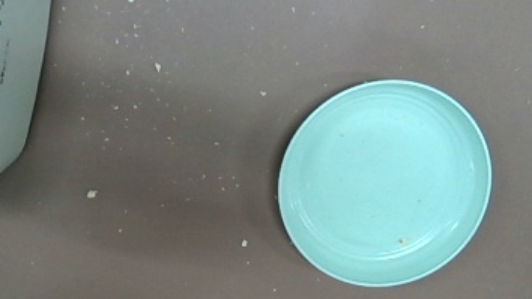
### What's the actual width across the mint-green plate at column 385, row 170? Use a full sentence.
The true width of the mint-green plate at column 385, row 170 is 200 mm.

